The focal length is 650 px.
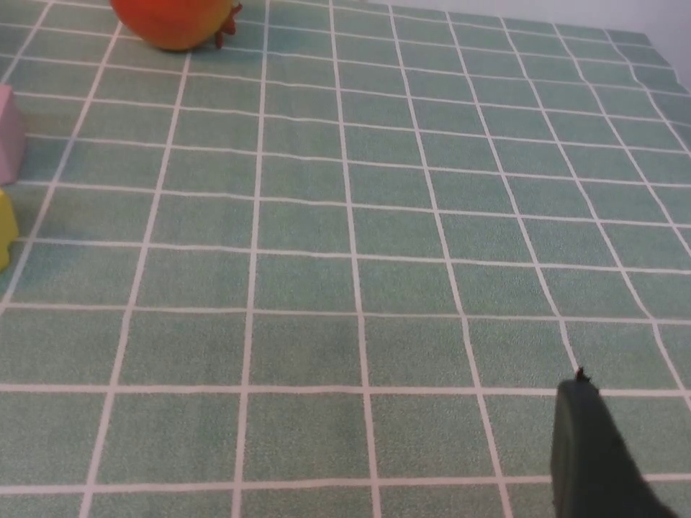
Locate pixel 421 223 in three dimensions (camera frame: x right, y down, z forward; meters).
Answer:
(0.040, -0.019, 0.345)

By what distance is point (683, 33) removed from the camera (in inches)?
21.95

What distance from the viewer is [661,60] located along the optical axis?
537 mm

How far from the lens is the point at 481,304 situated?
1.003 ft

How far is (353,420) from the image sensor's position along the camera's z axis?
25.2cm

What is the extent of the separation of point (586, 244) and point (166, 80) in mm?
269

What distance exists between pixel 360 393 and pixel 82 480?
0.103 metres

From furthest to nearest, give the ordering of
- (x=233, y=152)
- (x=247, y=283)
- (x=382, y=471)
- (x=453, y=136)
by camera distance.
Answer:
1. (x=453, y=136)
2. (x=233, y=152)
3. (x=247, y=283)
4. (x=382, y=471)

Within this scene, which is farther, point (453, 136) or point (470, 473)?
point (453, 136)

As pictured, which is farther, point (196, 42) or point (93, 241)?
point (196, 42)

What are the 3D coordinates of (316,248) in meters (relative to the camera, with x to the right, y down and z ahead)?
(-0.014, -0.005, 0.321)

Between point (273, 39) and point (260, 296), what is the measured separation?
24.7cm

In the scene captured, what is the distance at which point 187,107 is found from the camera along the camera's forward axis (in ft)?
1.297

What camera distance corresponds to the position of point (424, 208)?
35.5cm

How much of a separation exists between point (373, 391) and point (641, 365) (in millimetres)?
127

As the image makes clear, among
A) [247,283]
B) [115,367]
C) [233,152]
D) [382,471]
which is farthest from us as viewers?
[233,152]

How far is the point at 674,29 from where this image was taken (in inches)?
21.91

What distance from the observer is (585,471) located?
3.16 inches

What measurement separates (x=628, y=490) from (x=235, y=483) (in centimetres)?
17.7

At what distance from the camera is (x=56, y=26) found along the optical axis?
0.442 meters

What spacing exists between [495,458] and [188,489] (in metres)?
0.113

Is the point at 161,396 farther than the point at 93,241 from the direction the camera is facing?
No

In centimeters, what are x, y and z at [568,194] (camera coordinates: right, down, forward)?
(13.3, -3.8, 38.1)
